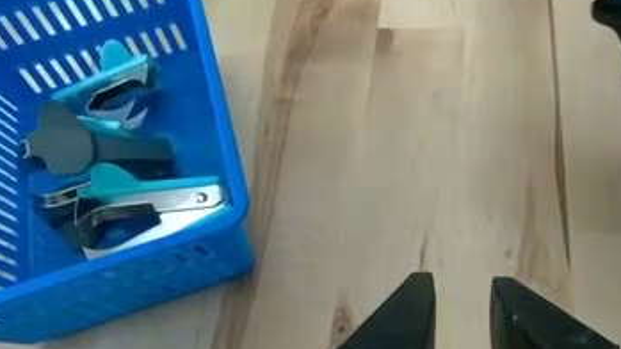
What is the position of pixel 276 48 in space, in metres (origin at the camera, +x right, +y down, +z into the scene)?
(-0.015, -0.062, 0.298)

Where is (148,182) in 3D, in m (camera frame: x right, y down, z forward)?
(-0.062, 0.003, 0.239)

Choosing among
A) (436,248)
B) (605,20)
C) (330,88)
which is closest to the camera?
(605,20)

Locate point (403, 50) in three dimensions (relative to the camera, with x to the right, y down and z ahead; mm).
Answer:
(46, -60, 280)

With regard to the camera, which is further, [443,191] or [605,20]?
[443,191]

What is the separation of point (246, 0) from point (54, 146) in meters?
0.139

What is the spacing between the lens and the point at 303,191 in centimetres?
24.7

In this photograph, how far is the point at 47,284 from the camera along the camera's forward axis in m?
0.181

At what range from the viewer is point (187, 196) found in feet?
0.774

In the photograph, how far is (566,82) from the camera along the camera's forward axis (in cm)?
25.0

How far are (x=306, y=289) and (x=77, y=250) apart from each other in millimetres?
96

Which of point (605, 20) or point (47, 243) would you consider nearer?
point (605, 20)

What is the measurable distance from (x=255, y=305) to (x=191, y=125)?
97 mm

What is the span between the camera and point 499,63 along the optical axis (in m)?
0.264

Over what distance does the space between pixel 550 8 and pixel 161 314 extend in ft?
0.749

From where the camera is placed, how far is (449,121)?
0.824 ft

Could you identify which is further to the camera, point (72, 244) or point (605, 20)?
point (72, 244)

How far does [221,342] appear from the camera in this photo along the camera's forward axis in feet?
0.716

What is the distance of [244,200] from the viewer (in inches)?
7.23

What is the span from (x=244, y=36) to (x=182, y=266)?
14.6 centimetres

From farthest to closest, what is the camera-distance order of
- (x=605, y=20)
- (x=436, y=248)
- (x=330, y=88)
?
1. (x=330, y=88)
2. (x=436, y=248)
3. (x=605, y=20)

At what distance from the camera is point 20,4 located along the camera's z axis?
0.890ft
